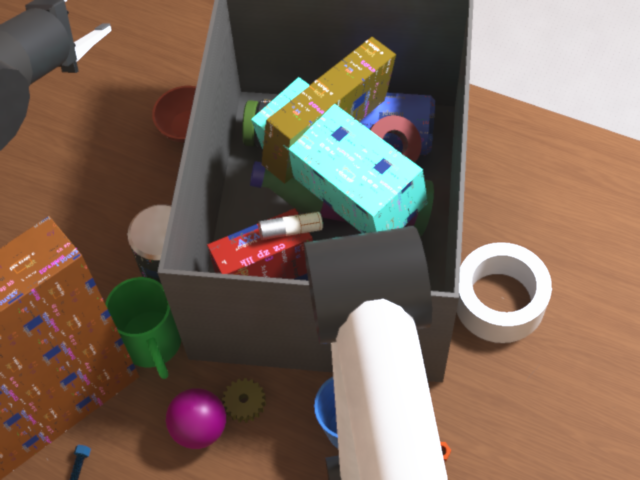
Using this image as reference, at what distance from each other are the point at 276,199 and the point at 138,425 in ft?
1.10

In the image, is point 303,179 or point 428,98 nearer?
point 303,179

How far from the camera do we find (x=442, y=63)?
1.33 m

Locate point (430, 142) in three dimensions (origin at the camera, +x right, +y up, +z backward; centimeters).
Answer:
(13.9, 12.3, -132.1)

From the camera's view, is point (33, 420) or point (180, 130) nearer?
point (33, 420)

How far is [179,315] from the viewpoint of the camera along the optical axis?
113.3 cm

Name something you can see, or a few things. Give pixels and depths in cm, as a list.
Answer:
- box (337, 88): 118.8 cm
- battery (290, 225): 117.2 cm

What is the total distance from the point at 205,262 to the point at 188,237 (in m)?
0.12

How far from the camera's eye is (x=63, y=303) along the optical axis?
39.71 inches

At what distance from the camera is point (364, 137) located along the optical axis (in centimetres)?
114.9

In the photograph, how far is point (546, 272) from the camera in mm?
1228

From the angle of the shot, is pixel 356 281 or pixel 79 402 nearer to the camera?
pixel 356 281

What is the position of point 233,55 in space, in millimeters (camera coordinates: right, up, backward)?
(-111, 238, -1351)

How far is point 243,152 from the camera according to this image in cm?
138.0

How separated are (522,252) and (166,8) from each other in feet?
2.09

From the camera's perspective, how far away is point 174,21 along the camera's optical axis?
59.05 inches

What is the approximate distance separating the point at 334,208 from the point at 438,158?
23.5cm

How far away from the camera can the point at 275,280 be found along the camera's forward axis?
1.04 metres
